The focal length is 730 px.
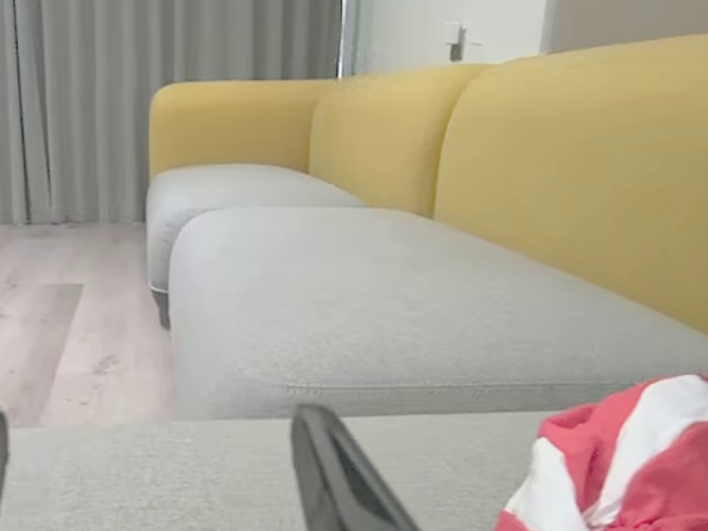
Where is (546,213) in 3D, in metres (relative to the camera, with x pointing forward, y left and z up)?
(1.346, -0.303, 0.078)

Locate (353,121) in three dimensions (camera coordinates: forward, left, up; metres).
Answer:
(2.398, 0.015, 0.437)

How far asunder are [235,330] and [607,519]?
0.548 meters

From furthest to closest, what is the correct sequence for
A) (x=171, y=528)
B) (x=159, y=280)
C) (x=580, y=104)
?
(x=159, y=280) > (x=580, y=104) > (x=171, y=528)

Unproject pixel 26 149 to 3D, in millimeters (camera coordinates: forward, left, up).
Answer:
(3439, 1594, 602)

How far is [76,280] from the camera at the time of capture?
7.846 feet

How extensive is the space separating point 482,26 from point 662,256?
1.445 metres

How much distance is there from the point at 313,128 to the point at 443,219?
124.8 centimetres

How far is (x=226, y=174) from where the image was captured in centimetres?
239.8

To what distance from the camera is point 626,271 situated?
1136 mm

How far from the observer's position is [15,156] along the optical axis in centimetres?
342.6

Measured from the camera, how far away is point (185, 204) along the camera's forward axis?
1858mm

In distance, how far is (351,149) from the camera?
2.365m

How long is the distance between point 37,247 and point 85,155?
0.810 meters

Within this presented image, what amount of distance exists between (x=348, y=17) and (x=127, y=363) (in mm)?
2475

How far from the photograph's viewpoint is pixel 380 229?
1.366 m

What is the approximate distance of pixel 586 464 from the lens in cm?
34.3

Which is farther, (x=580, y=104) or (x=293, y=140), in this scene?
(x=293, y=140)

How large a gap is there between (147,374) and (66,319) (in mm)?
510

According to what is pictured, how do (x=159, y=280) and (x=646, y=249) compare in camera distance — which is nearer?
(x=646, y=249)

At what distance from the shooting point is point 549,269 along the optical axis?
3.802 ft

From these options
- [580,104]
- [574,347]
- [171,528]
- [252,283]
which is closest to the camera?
[171,528]

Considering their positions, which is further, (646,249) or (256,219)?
(256,219)
